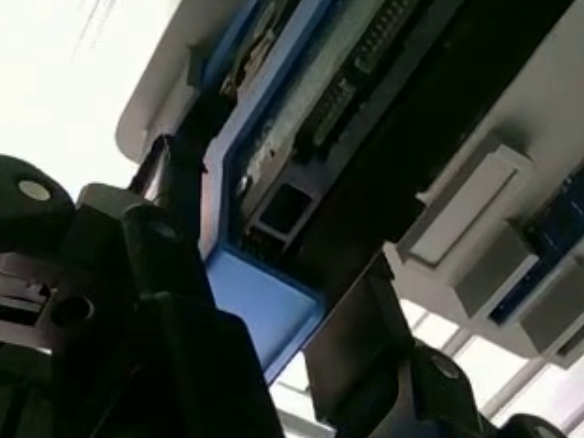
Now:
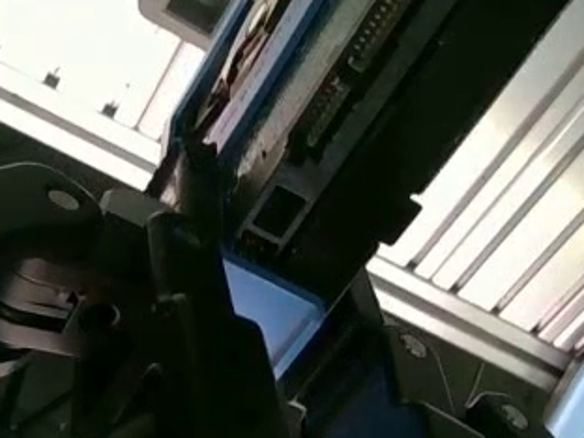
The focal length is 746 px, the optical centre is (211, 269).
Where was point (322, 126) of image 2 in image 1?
moved
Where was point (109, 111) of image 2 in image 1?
hidden
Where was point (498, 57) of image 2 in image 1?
on the gripper
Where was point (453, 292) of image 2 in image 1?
out of view
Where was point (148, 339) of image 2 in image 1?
on the gripper
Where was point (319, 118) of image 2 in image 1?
moved
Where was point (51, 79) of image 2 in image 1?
out of view
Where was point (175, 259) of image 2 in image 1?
on the gripper
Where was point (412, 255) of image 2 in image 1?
out of view
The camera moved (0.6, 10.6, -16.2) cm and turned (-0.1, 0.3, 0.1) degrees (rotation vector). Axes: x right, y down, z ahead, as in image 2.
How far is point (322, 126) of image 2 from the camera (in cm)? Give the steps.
Match in image 1: it moved, so can't triangulate
Estimated depth ≈ 11.4 cm
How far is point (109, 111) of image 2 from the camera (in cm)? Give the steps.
Match in image 1: hidden, so can't triangulate
Estimated depth ≈ 47.7 cm
